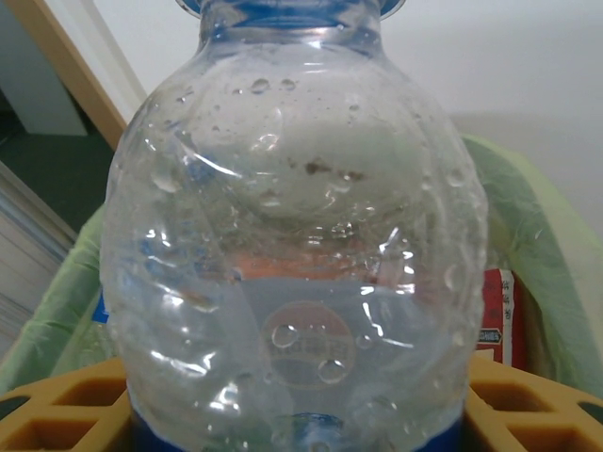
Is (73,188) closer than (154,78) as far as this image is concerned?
No

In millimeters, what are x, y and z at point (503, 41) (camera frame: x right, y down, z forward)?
(157, -140, 282)

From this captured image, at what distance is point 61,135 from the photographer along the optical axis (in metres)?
2.62

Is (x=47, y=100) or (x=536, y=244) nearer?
(x=536, y=244)

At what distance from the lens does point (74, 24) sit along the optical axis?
40.2cm

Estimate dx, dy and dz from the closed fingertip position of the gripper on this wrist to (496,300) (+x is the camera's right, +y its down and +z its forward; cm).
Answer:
(8.3, -0.1, 6.3)

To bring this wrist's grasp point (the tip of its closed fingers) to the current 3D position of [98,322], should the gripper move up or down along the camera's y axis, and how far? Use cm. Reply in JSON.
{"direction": "down", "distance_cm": 2.4}

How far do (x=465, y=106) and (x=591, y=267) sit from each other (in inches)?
9.02

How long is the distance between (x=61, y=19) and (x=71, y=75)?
0.232ft

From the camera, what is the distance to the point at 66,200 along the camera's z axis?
6.822 feet

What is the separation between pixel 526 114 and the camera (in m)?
0.32

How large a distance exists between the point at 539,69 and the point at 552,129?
0.06 metres

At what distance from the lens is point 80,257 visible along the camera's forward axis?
0.21m

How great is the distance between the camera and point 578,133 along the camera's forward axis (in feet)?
1.04

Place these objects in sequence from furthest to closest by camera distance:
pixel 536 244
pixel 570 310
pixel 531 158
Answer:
1. pixel 531 158
2. pixel 536 244
3. pixel 570 310

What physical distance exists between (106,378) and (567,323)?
0.474ft

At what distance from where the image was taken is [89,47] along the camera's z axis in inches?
16.55

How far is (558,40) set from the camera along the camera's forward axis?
0.884 feet

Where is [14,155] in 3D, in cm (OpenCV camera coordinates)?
(-198.4, -47.3, 256.3)

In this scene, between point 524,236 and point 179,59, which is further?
point 179,59

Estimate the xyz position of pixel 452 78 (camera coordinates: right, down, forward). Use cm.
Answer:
(13.2, -12.4, 31.6)

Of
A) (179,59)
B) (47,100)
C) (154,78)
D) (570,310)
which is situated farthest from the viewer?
(47,100)

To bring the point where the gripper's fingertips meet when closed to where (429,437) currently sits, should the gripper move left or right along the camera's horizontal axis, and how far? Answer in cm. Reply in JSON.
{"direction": "right", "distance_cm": 2.0}

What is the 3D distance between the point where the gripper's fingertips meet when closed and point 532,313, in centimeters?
10.8

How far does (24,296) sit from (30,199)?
0.17 metres

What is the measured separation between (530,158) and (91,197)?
2.18m

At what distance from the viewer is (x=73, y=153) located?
2.42 meters
